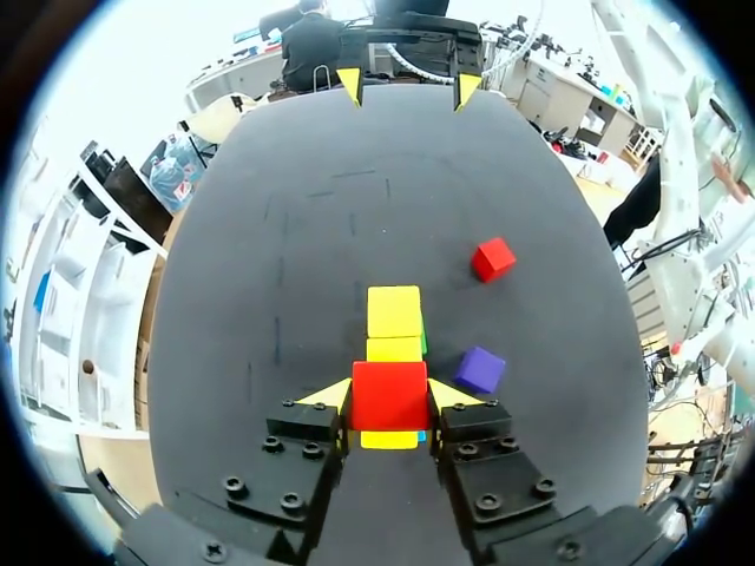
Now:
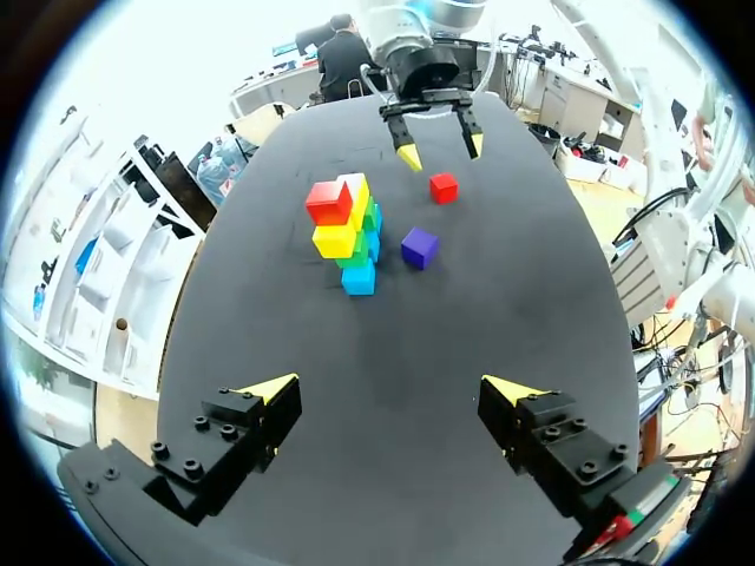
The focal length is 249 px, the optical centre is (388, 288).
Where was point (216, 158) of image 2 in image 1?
[170, 159]
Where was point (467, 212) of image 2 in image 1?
[519, 294]
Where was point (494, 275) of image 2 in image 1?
[551, 383]
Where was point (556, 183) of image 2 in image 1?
[594, 233]
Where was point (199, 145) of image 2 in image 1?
[152, 147]
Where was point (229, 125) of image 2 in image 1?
[182, 122]
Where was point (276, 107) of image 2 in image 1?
[234, 99]
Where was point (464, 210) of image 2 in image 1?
[515, 291]
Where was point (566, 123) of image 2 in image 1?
[548, 117]
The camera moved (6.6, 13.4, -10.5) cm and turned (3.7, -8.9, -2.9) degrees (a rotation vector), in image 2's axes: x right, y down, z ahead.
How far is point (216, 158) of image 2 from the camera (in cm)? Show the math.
Same point in image 1: (170, 159)
Lens distortion: too large to triangulate
Depth ≈ 145.4 cm
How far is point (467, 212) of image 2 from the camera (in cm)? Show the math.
Same point in image 1: (519, 294)
Lens distortion: too large to triangulate
Depth ≈ 32.1 cm
